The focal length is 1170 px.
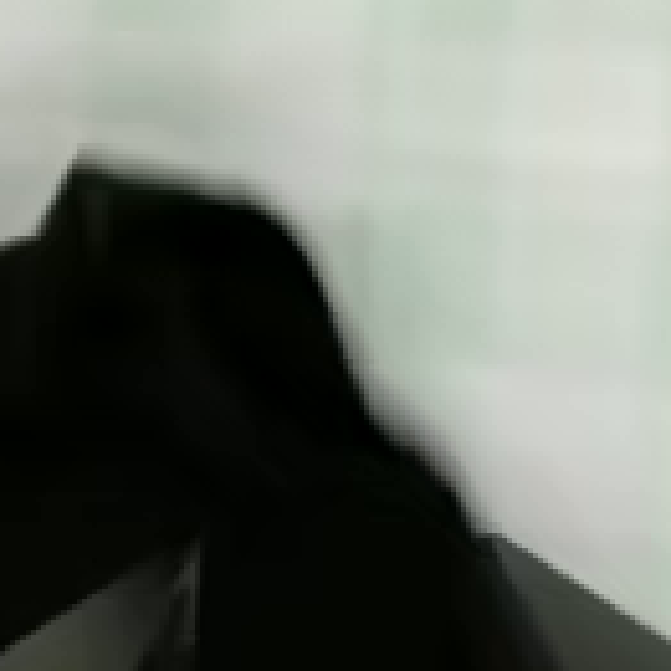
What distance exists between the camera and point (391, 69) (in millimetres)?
321

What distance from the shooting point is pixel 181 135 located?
0.34 m

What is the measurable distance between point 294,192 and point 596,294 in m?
0.09

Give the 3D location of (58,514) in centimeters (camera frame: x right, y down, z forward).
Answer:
(-7.5, 4.9, 31.7)

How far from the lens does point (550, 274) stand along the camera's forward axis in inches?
12.35

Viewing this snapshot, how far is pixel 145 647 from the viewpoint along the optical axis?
15.5cm

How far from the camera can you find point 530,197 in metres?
0.31

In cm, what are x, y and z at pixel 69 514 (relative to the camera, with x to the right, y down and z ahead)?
(-7.2, 4.9, 31.7)

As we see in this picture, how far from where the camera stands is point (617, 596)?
1.027 feet

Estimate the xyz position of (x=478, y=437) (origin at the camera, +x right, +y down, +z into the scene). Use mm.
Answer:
(39, 28, 322)

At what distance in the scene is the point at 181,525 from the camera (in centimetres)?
31.5

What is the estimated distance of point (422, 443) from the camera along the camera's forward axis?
0.33 metres

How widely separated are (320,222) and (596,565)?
0.12 meters

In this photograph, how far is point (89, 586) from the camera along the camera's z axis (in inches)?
12.46

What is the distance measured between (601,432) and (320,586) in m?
0.09

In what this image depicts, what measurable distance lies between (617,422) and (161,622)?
17.9 centimetres

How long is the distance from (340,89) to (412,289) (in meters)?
0.06

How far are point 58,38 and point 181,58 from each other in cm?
4.0
